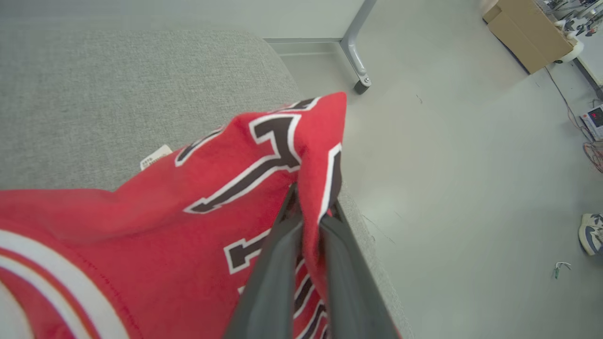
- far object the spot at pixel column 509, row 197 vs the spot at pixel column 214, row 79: the spot at pixel column 509, row 197
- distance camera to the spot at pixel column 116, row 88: 0.18 metres
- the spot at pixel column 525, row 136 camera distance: 1.24 metres
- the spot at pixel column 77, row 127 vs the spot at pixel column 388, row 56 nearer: the spot at pixel column 77, row 127
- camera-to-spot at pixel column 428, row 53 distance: 1.18 metres
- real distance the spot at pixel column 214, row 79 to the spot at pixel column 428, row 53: 1.32 metres
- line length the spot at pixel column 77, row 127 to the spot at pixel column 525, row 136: 1.78 metres
